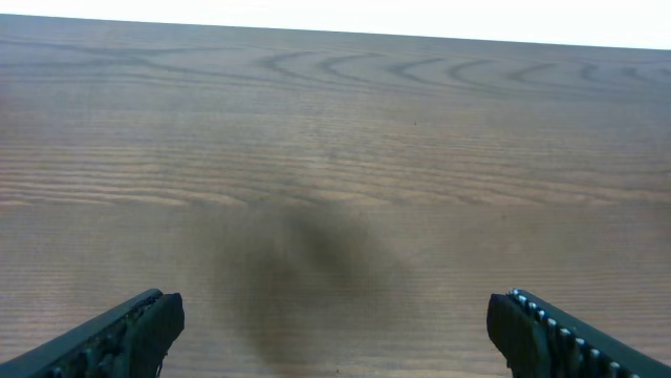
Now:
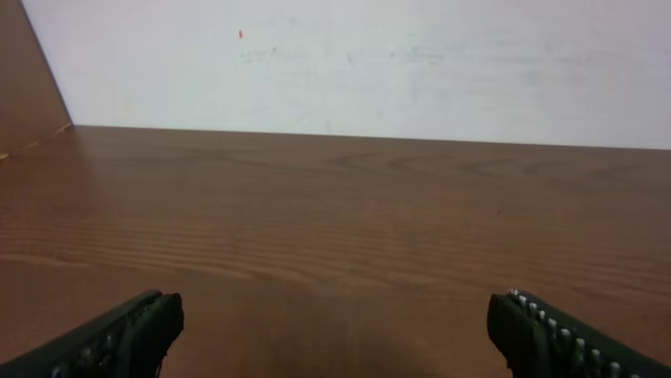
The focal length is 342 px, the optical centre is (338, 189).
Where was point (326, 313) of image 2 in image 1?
[257, 233]
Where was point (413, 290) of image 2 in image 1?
[331, 206]
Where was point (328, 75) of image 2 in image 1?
out of view
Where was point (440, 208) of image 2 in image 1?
[364, 120]
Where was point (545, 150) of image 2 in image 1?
[473, 46]
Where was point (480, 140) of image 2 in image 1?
[413, 33]
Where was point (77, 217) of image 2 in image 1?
out of view
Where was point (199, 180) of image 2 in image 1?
[116, 93]
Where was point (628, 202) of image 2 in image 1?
[528, 107]
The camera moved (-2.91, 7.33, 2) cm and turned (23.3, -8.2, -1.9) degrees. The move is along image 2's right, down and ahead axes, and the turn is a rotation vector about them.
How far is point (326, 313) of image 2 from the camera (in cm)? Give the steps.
Same point in image 1: (257, 233)
Lens distortion: small
Without the rotation = (257, 233) rotated by (-23.3, 8.2, 1.9) degrees = (296, 386)
Disparity in y = 386 - 313 = 73 px
Pixels from centre = 386 - 189 = 197 px
Depth = (focal length * move down - pixels from centre * move ahead) / disparity = (342 * 7.33 - 197 * 2) / 73 = (2506.86 - 394) / 73 = 2112.86 / 73 = 28.9 cm
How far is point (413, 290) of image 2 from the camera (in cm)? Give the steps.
Same point in image 1: (331, 206)
Lens distortion: small
Without the rotation = (331, 206) rotated by (-23.3, 8.2, 1.9) degrees = (380, 358)
Disparity in y = 358 - 290 = 68 px
Pixels from centre = 358 - 189 = 169 px
Depth = (focal length * move down - pixels from centre * move ahead) / disparity = (342 * 7.33 - 169 * 2) / 68 = (2506.86 - 338) / 68 = 2168.86 / 68 = 31.9 cm
